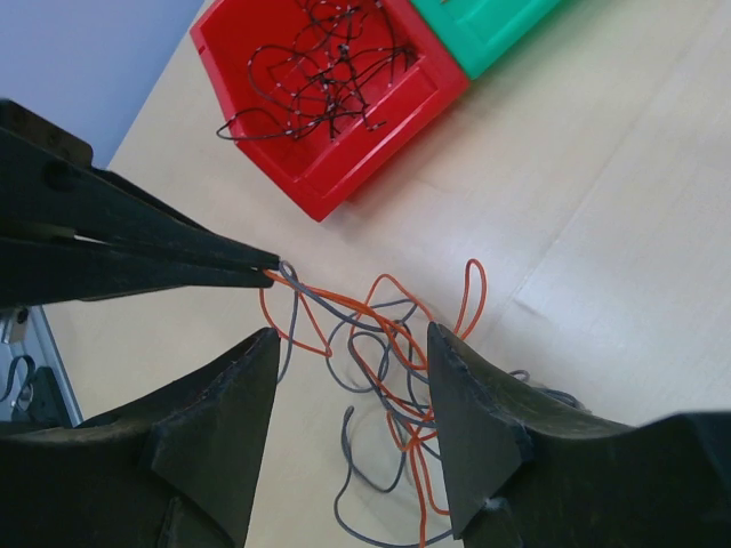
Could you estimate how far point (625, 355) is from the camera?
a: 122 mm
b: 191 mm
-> b
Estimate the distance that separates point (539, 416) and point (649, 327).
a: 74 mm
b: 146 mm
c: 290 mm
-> b
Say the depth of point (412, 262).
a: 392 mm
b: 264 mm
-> b
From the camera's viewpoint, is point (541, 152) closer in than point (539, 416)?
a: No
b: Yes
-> a
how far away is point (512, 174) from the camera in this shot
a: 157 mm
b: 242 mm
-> b
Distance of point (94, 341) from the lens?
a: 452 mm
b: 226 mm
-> a
